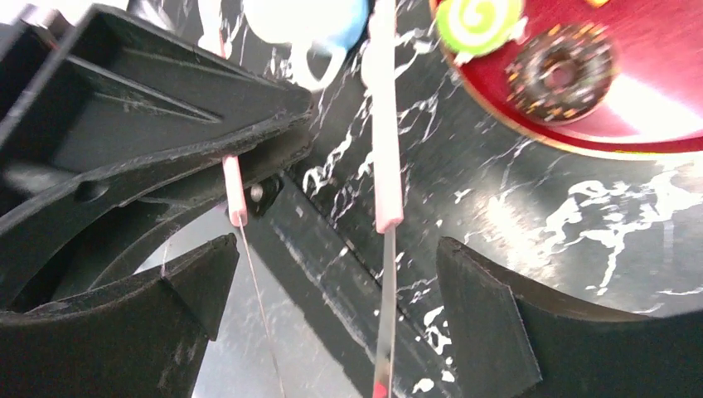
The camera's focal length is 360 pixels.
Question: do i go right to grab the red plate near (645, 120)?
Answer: yes

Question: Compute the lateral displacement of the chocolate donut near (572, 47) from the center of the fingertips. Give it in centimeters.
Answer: right by 16.1 centimeters

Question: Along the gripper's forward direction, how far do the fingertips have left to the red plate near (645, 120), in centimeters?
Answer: 12.2 centimeters

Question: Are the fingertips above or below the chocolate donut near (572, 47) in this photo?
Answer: below

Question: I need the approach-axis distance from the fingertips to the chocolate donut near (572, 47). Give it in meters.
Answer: 0.154 meters

